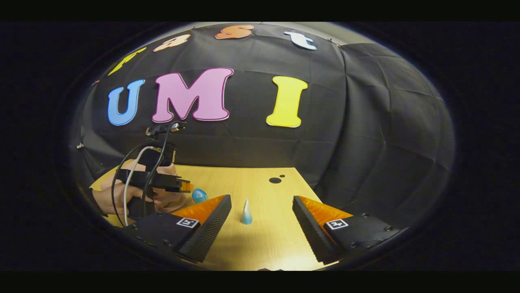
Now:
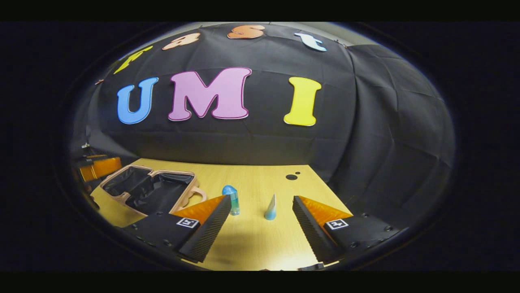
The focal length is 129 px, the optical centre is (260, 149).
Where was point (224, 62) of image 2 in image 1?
[208, 63]
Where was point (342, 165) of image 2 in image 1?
[331, 168]
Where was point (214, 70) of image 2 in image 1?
[197, 71]
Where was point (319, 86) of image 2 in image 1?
[305, 85]
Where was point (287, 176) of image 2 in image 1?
[270, 179]
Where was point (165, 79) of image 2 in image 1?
[150, 81]
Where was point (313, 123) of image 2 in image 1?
[297, 124]
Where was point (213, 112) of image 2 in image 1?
[194, 114]
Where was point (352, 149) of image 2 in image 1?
[341, 151]
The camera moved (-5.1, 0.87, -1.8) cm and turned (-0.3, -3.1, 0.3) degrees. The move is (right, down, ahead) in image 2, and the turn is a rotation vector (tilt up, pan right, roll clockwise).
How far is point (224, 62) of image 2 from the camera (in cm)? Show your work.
In image 1: (208, 63)
Lens distortion: too large to triangulate
Depth by eye ≈ 43.2 cm
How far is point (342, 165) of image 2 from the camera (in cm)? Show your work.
In image 1: (331, 168)
Lens distortion: too large to triangulate
Depth by eye ≈ 70.6 cm
